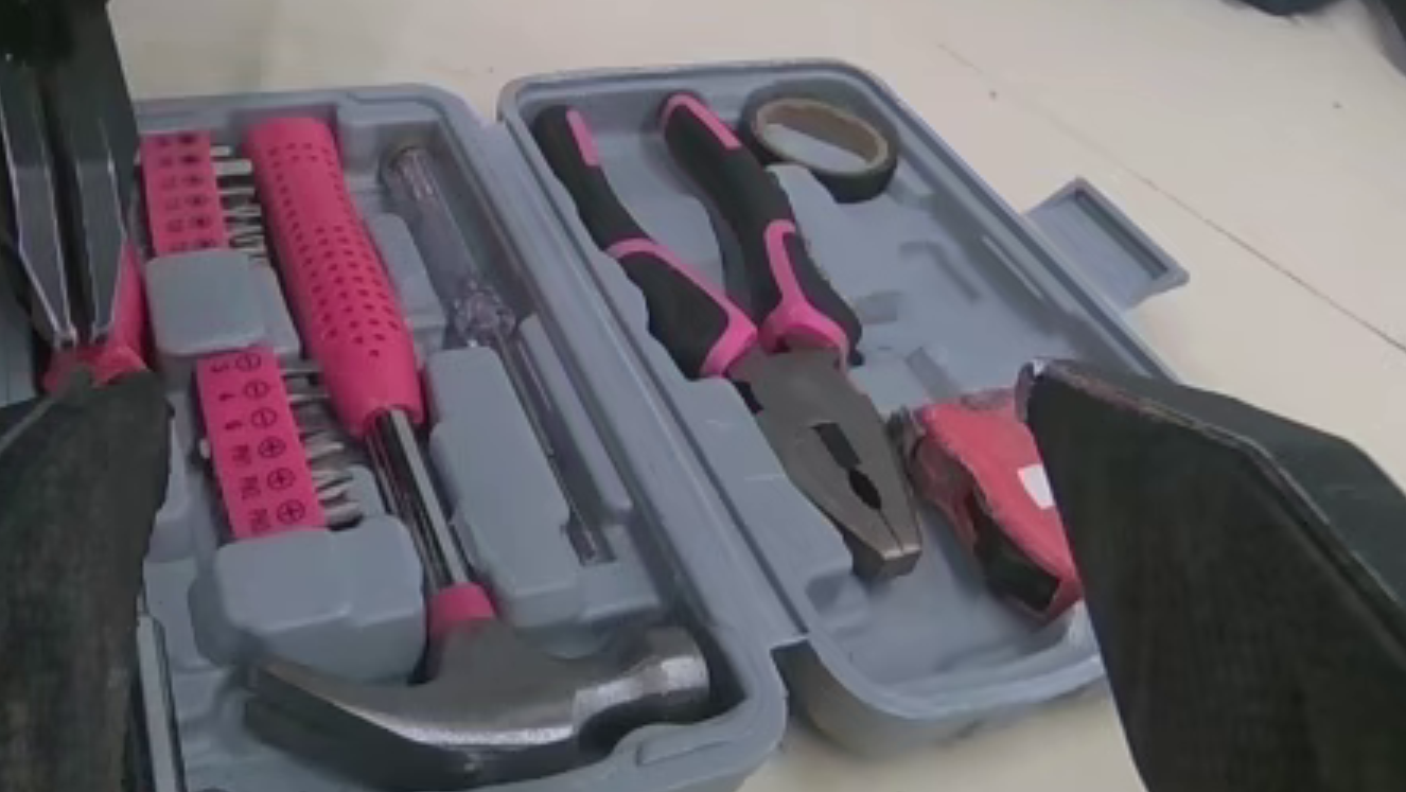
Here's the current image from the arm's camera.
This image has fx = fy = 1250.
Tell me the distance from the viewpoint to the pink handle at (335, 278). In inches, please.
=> roughly 10.2 inches
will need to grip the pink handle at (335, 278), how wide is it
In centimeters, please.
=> roughly 2.1 centimeters
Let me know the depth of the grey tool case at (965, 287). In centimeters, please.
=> roughly 30.1 centimeters
